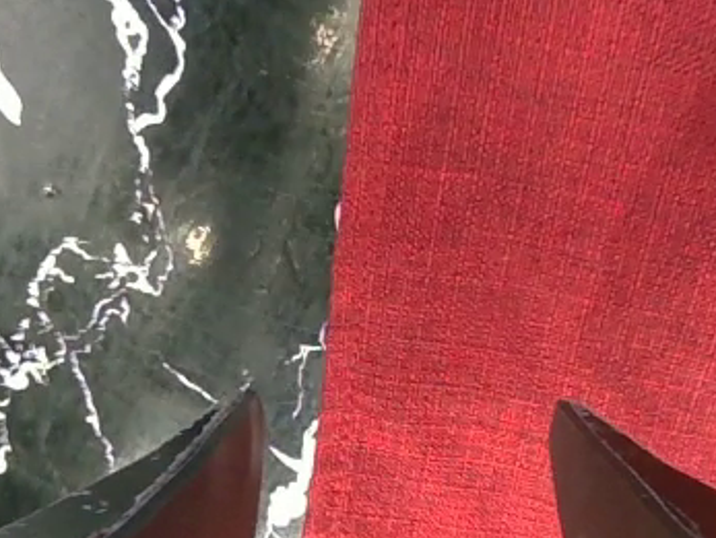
> Tell which is farther away: the spot at (106, 147) or the spot at (714, 73).
A: the spot at (714, 73)
B: the spot at (106, 147)
B
> please estimate depth for the spot at (636, 71)
A: 23.1 cm
B: 13.9 cm
C: 8.4 cm
D: 5.1 cm
B
> Give the 3D distance separating the spot at (106, 147) and the spot at (446, 97).
A: 7.2 cm
B: 11.0 cm
A
> Say which is nearer to the lens: the spot at (114, 15) or the spot at (135, 524).
A: the spot at (135, 524)
B: the spot at (114, 15)
A
> how far away is the spot at (446, 97) from the camera in this shot
A: 32.2 cm
B: 14.8 cm
C: 69.8 cm
B
> Tell me how far into the scene the spot at (461, 295) sits, measured from the camera.
A: 78.1 cm
B: 171.5 cm
C: 35.6 cm
D: 16.2 cm
D
